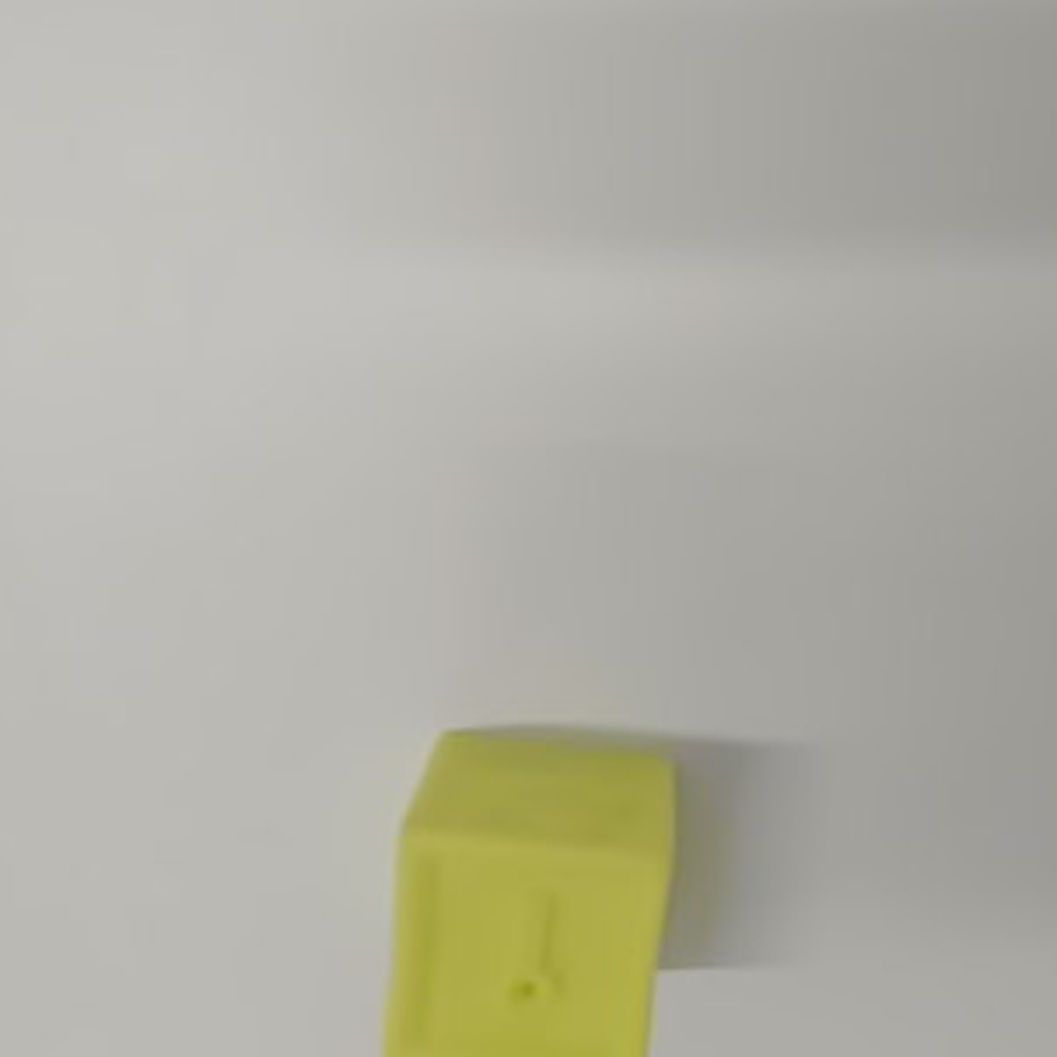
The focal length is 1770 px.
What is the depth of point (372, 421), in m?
0.379
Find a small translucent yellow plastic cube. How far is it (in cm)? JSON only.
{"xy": [537, 845], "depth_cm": 35.0}
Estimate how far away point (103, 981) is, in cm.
41.8
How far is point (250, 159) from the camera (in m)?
0.365
